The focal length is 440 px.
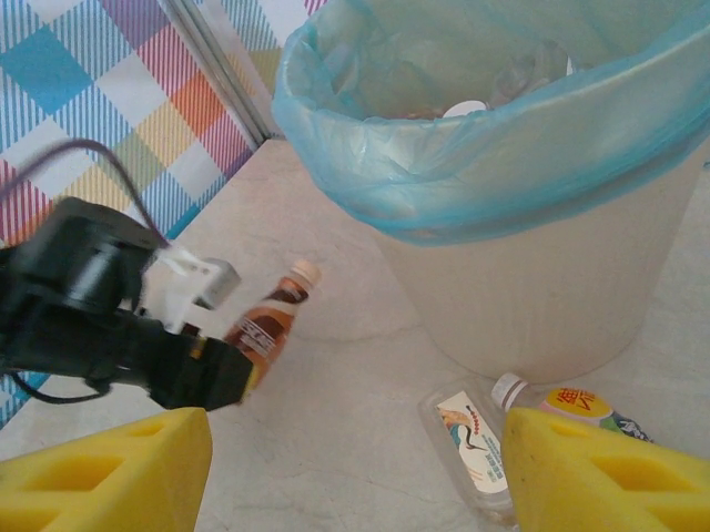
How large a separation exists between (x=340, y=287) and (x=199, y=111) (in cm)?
49.8

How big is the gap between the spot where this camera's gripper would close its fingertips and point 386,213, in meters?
0.157

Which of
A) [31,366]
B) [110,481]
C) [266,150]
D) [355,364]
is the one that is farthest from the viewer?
[266,150]

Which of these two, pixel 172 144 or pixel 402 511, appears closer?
pixel 402 511

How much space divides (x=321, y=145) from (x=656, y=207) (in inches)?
7.06

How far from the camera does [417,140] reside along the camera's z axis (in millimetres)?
186

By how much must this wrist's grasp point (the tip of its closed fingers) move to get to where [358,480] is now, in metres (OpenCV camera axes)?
(0.007, 0.160, 0.304)

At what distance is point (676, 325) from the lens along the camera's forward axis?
0.382 m

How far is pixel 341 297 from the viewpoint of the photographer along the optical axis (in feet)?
1.785

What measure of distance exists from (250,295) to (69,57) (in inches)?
17.57

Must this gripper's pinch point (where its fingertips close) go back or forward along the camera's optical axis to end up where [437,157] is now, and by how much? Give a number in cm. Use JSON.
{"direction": "forward", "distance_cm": 9.5}

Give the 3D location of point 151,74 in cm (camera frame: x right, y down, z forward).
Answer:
(-33.7, -32.8, 73.5)

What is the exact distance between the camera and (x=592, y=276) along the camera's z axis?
0.259 metres

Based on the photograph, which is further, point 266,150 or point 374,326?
point 266,150

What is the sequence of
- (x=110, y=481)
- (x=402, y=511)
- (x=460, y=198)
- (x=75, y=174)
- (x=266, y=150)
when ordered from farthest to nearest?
(x=266, y=150) → (x=75, y=174) → (x=402, y=511) → (x=460, y=198) → (x=110, y=481)

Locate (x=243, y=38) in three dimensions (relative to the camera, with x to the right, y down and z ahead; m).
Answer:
(-0.181, -0.392, 0.739)

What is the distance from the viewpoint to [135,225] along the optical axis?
0.318 m

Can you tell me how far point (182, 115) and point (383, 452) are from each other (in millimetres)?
687

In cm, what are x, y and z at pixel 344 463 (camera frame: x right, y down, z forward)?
(-0.5, 18.6, 41.2)

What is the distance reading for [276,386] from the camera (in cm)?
49.6

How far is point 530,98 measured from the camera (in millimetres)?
167

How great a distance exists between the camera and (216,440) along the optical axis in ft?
1.568

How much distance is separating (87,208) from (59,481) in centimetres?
26.8

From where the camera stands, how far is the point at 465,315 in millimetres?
318

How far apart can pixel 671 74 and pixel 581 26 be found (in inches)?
8.32

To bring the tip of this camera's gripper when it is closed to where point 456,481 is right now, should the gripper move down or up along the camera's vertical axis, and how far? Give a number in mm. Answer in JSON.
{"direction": "down", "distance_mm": 147}

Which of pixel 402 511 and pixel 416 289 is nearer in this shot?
pixel 416 289
